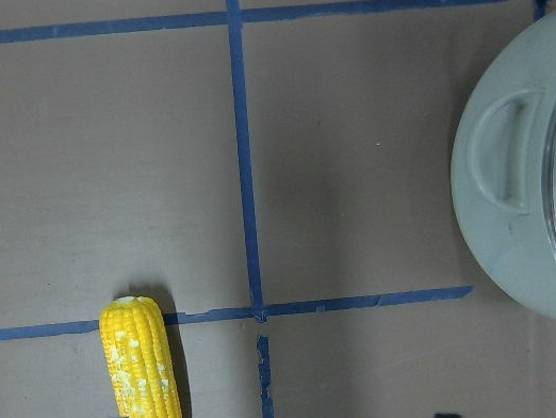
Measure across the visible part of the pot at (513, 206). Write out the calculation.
Actual size ≈ 18.8 cm
Edge pixels: (513, 39), (513, 299)
Apparent size = 299 − 39 = 260 px
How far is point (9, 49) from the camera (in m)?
0.38
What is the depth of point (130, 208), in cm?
40.4
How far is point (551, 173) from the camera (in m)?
0.28
